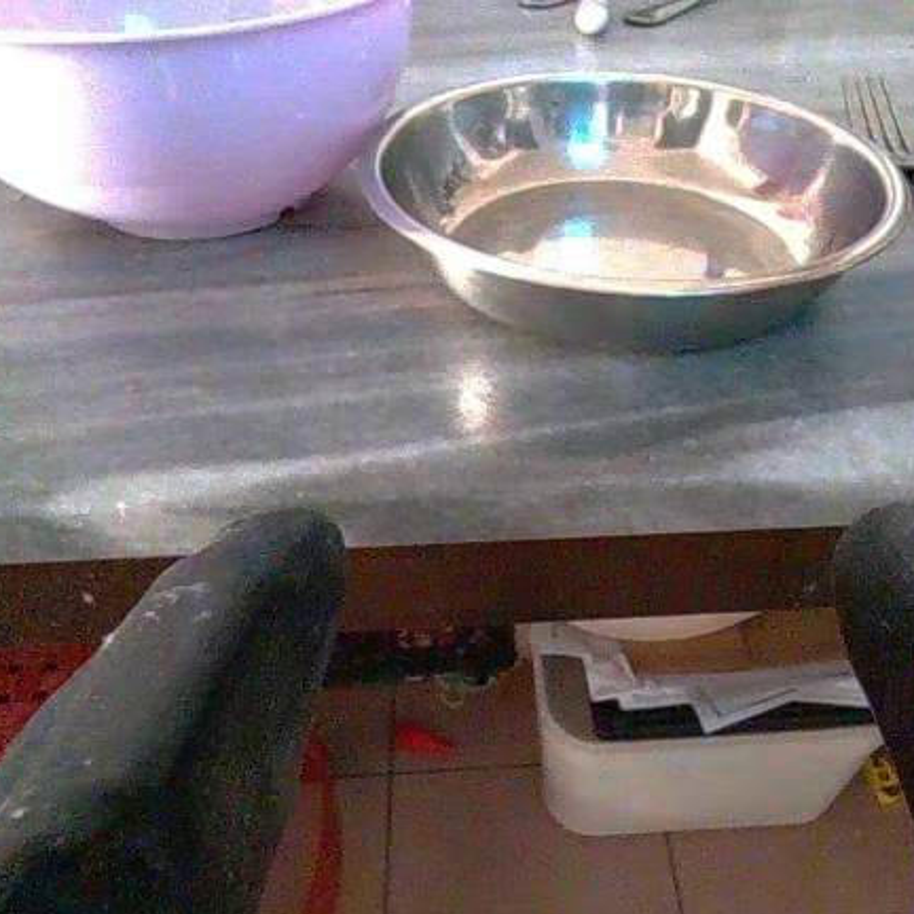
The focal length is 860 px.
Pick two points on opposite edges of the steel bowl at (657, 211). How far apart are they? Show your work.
Physical size ≈ 13.5 cm
Edge pixels: (364, 191), (901, 229)
Size in the image = sqrt((901 - 364)^2 + (229 - 191)^2) = 538 px
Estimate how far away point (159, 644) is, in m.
0.07
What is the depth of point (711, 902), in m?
0.81
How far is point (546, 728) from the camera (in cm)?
72.3
